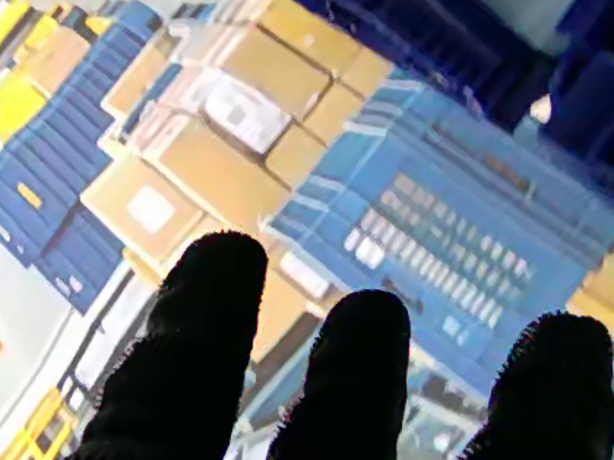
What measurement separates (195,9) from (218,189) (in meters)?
0.161

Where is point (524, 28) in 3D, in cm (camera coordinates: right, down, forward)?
(10.1, -9.4, 36.6)

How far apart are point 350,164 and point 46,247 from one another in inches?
9.98

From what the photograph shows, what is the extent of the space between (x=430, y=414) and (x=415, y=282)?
83 mm

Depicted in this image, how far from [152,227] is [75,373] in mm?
124

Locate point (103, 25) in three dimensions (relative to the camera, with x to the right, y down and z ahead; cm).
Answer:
(-17.6, -17.7, 67.1)

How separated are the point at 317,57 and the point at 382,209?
0.436ft

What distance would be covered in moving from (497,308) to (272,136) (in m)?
0.205

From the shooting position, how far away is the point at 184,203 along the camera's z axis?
0.605m

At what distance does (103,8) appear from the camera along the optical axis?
0.676 metres

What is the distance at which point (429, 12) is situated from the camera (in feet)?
1.121

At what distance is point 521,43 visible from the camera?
363 millimetres

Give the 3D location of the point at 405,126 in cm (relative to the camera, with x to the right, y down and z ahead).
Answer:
(7.0, -7.5, 56.7)

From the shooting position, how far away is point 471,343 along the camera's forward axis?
1.716ft

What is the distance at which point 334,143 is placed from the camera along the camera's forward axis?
58.1 cm

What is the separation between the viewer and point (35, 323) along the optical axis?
633mm

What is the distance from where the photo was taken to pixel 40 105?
67.2 cm

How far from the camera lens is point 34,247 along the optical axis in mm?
639
